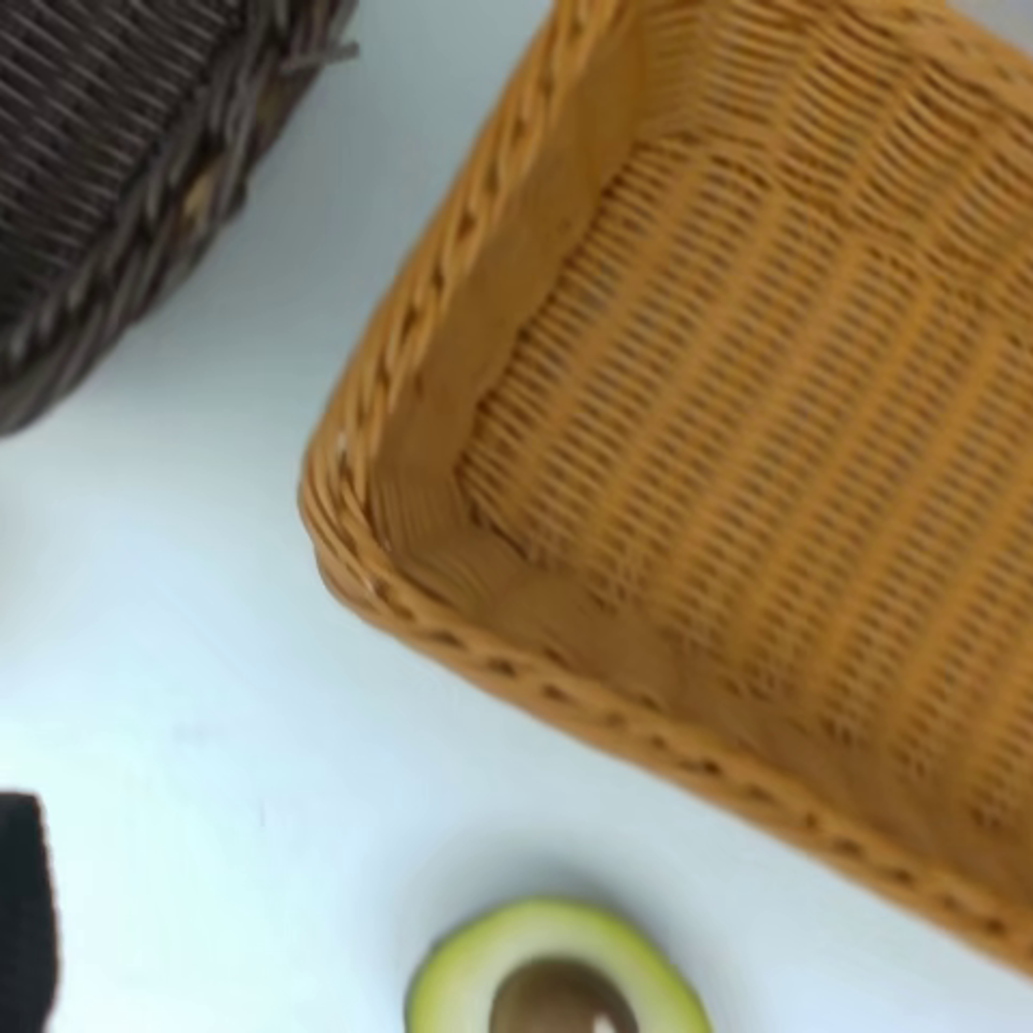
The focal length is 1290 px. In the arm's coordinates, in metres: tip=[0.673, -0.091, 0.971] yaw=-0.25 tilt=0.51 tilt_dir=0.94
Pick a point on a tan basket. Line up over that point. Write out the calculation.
Tan basket: at (487, 625)
Where the gripper would land: (368, 708)
Offset right in the image ≈ 0.019 m
Offset up in the image ≈ 0.022 m
Image right, in the arm's axes = (cos(yaw), sin(yaw)) = (cos(-0.25), sin(-0.25)) = (0.969, -0.247)
Image up, in the arm's axes = (-sin(yaw), cos(yaw)) = (0.247, 0.969)
Move = offset right * image right + offset up * image up = 0.019 * (0.969, -0.247) + 0.022 * (0.247, 0.969) = (0.024, 0.017) m
Goal = tip + move = (0.673, -0.091) + (0.024, 0.017) = (0.697, -0.074) m
Length of the move = sqrt(0.024^2 + 0.017^2) = 0.029 m
Lined up already (within 0.02 m)? 0.029 >= 0.02, so no
